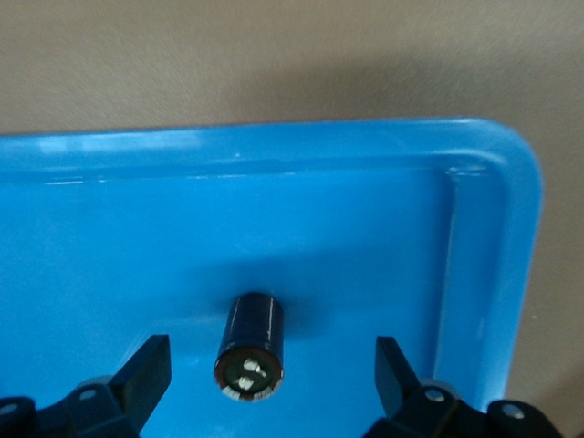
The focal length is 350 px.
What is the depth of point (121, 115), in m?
0.161
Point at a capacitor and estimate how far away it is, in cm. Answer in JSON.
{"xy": [250, 348], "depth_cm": 14.8}
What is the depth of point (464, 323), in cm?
18.1
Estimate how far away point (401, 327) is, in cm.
19.9
